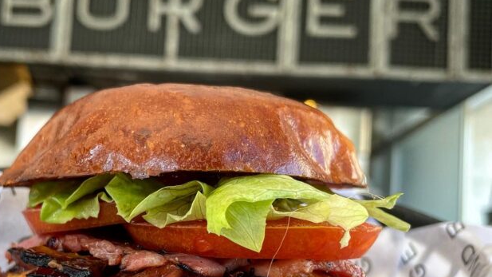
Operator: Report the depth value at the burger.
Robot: Maybe 11.1 inches.
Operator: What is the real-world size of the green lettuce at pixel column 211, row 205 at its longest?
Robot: Somewhere around 4.5 inches.
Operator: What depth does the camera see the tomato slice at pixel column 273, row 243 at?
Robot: It's 11.0 inches away.
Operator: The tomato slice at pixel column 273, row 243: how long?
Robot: I make the tomato slice at pixel column 273, row 243 about 2.9 inches.
